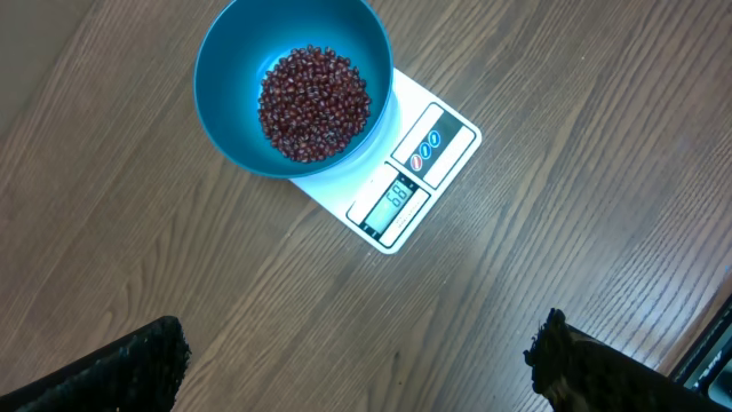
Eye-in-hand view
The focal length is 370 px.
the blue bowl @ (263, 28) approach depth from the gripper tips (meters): 0.305
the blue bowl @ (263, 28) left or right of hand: left
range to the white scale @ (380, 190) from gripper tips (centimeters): 27.4
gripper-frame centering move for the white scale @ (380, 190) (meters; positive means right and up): (0.013, -0.074)
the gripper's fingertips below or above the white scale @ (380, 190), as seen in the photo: below
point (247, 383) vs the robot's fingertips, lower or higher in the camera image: lower
